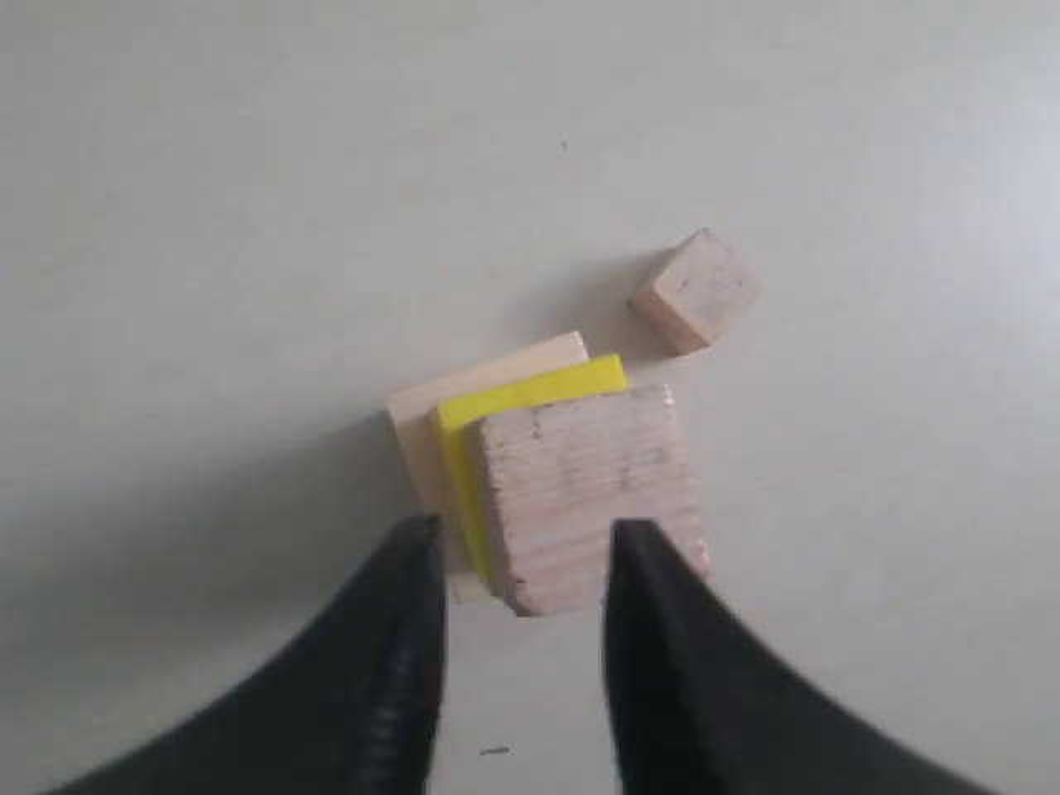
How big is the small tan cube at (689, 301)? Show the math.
Real span ≈ 5.0 cm
Edges: (660, 332), (733, 256)
Span in the image = sqrt((733 - 660)^2 + (332 - 256)^2) = 105 px
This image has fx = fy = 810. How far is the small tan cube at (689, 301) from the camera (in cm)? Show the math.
Distance from the camera = focal length * real span / span in the image = 810 * 5.0 / 105 = 38.6 cm
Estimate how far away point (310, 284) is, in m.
0.379
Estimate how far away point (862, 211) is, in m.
0.427
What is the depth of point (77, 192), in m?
0.366
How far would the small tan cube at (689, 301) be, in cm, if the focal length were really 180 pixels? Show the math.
Distance from the camera = focal length * real span / span in the image = 180 * 5.0 / 105 = 8.6 cm
